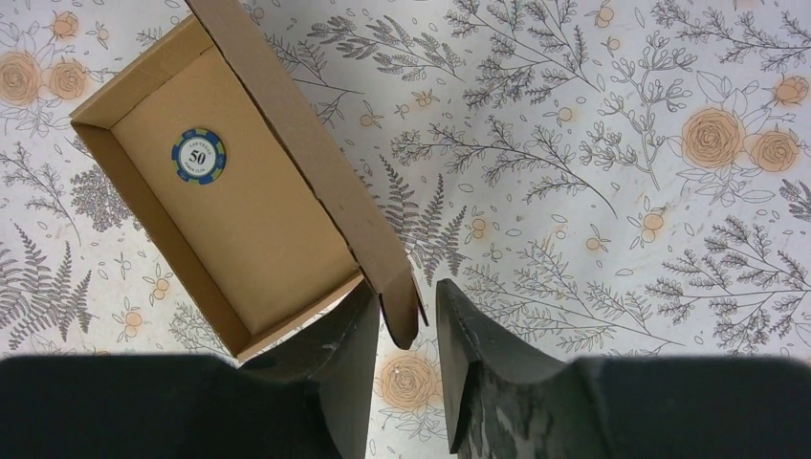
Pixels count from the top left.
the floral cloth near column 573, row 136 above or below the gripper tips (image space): above
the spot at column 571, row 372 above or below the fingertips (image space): below
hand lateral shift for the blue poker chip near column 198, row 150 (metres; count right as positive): -0.152
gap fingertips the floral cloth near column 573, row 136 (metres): 0.191
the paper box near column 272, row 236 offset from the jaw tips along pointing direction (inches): 4.3
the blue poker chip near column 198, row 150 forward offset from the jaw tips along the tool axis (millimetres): 155
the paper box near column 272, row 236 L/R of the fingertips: left
